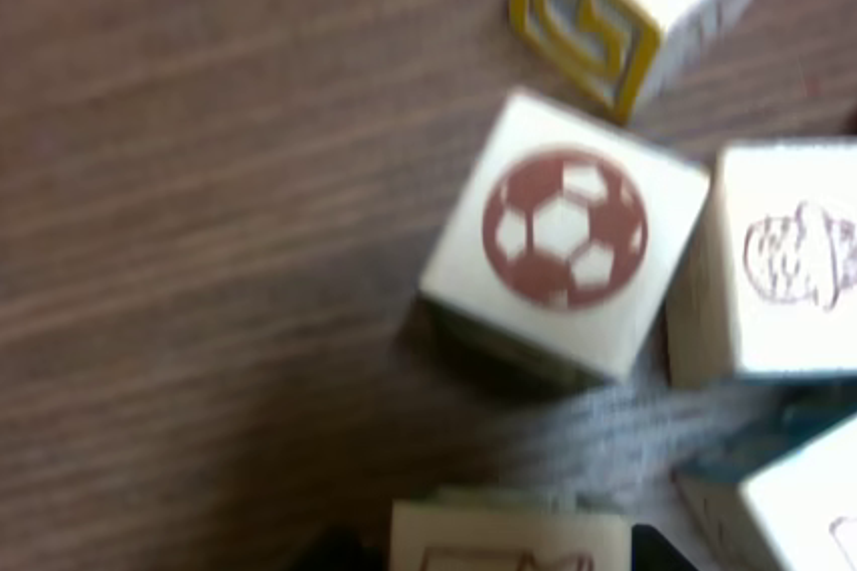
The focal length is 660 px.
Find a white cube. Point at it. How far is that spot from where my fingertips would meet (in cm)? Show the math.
Where the fingertips would meet: pixel (469, 561), depth ≈ 9.5 cm
White cube: pixel (580, 206), depth ≈ 8.4 cm
Forward = object depth - fingertip depth = 8.4 - 9.5 = -1.1 cm
Right of the fingertips ≈ 1.4 cm
Down from the fingertips ≈ -5.0 cm
Distance = sqrt(forward^2 + right^2 + down^2) = sqrt((-1.1)^2 + 1.4^2 + (-5.0)^2) = 5.3 cm
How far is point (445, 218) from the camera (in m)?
0.116
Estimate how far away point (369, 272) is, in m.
0.115
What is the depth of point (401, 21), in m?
0.122
